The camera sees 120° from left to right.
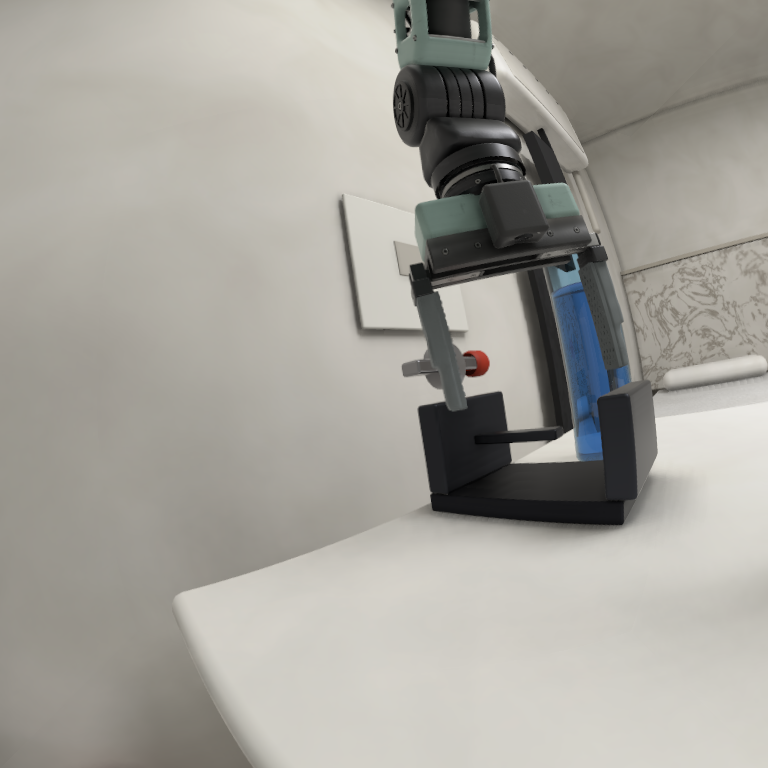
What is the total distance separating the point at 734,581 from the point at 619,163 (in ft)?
10.68

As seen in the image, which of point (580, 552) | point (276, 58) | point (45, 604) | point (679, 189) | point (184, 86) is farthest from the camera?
point (679, 189)

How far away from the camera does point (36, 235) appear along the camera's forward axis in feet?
0.88

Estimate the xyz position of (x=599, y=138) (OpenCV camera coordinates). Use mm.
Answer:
(1791, -2041, 2187)

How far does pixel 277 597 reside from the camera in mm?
160

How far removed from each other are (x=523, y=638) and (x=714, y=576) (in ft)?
0.27

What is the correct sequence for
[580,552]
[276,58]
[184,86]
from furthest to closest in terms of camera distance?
1. [276,58]
2. [184,86]
3. [580,552]

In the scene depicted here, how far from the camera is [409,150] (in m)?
0.74

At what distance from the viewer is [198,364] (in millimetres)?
402

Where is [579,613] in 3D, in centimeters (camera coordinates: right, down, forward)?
(7.3, 8.6, 10.5)

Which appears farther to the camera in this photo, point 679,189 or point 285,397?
point 679,189

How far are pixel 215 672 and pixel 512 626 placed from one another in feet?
0.37

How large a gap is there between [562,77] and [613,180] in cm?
98.0

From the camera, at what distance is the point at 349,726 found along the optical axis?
0.235 ft

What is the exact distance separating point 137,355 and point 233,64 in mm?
579

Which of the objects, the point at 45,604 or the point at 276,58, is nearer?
the point at 45,604

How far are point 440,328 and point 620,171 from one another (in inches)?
123.23

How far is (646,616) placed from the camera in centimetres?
8.7

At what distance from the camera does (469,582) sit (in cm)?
15.3

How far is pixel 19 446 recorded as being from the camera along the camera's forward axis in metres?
0.25

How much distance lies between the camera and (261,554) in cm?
41.4

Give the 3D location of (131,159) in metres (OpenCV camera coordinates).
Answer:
(-0.347, -0.309, 0.351)

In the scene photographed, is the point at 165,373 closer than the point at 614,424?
No
